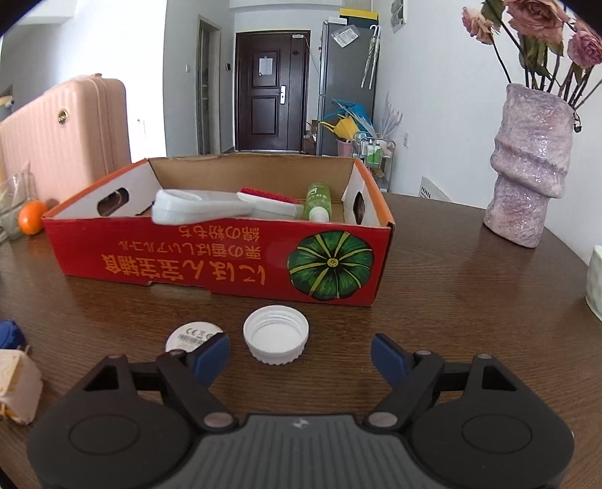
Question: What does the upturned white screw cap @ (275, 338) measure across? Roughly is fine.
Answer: Roughly 4 cm.

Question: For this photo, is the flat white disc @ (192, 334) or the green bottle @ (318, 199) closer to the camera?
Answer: the flat white disc

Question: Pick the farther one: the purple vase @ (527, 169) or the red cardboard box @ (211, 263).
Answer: Farther: the purple vase

